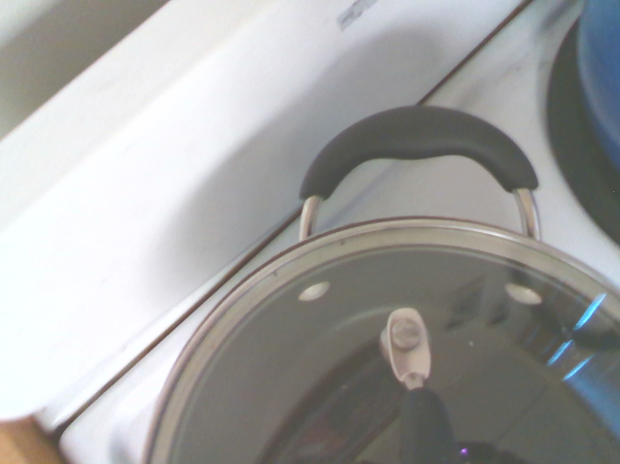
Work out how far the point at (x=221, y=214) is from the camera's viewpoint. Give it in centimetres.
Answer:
28.0 centimetres
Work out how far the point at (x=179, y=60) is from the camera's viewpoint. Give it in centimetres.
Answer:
22.9 centimetres
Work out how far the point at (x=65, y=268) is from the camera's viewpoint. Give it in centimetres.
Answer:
24.5 centimetres
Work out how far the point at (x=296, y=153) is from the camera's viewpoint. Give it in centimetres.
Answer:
28.7 centimetres
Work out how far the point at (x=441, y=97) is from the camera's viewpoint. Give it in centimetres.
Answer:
32.0 centimetres
